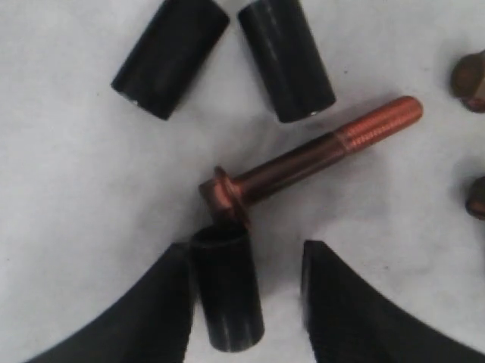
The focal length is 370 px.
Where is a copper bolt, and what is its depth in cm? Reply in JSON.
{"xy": [228, 196], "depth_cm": 10.6}
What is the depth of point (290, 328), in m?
0.130
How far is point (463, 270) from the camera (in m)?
0.137
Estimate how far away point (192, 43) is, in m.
0.095
